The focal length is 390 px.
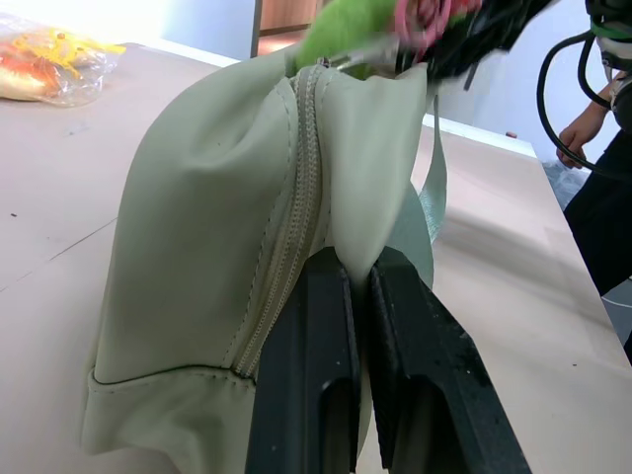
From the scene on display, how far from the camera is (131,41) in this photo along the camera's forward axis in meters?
0.783

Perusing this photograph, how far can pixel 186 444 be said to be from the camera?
0.122 meters

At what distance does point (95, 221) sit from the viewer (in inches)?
11.17

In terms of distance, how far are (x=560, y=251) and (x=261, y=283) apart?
0.392 meters

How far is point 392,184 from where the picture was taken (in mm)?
86

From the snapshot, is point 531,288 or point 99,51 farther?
point 99,51

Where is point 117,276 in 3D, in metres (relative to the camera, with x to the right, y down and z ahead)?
(-0.053, 0.010, 0.102)

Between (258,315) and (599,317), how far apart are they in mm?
325

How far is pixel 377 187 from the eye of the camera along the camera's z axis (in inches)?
3.33

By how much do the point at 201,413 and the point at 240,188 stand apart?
0.071m

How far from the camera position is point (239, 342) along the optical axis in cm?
10.7

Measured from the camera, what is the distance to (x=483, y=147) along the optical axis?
2.129 feet

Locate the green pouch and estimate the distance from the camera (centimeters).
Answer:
[208,248], 10.0 centimeters

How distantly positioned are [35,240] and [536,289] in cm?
38.1

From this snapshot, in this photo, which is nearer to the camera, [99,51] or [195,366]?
[195,366]

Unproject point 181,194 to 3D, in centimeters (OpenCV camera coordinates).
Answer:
(-3.3, -1.1, 9.4)

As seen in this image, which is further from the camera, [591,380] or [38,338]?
[591,380]

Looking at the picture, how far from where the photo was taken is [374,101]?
100 mm
